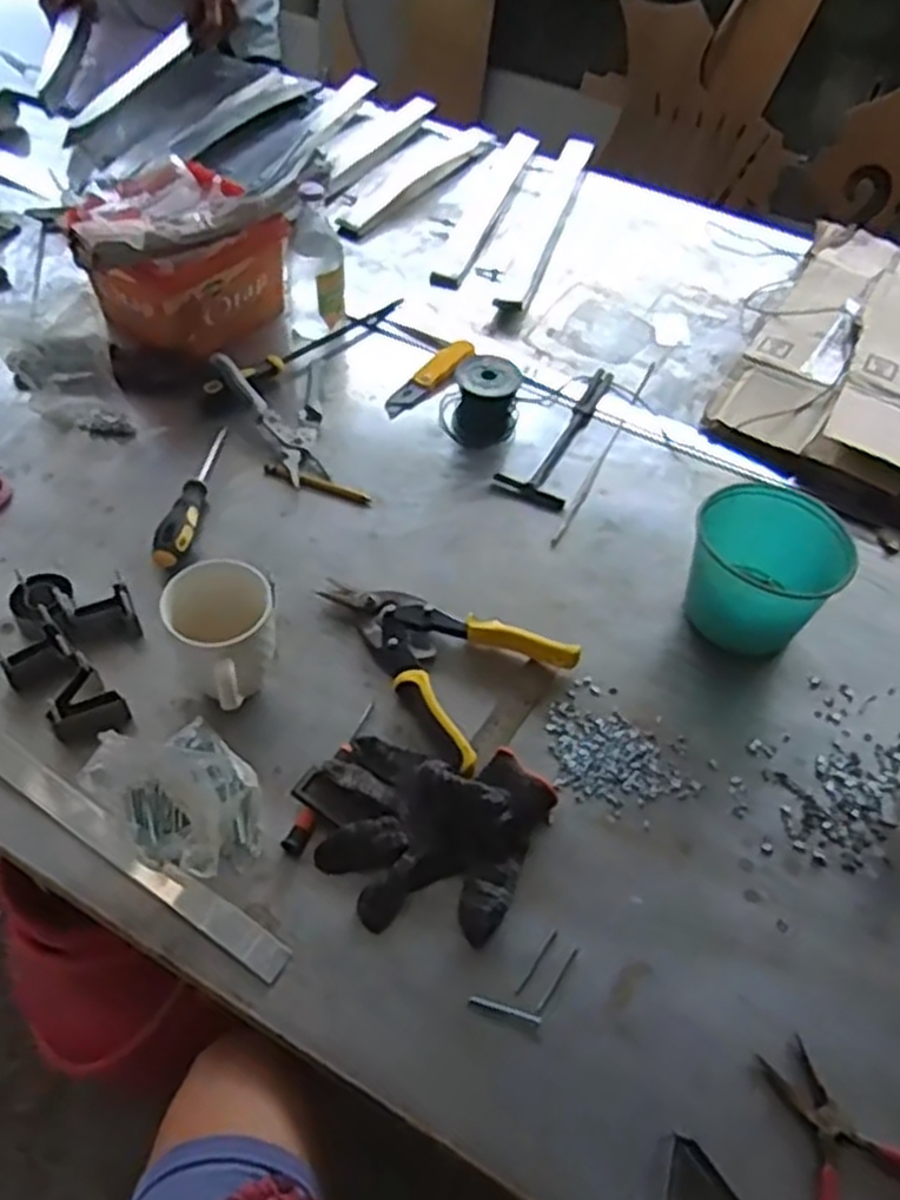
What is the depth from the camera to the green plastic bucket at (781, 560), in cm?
79.0
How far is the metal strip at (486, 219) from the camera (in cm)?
122.5
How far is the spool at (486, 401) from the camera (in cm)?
95.8
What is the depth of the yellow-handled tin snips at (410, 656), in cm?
77.5
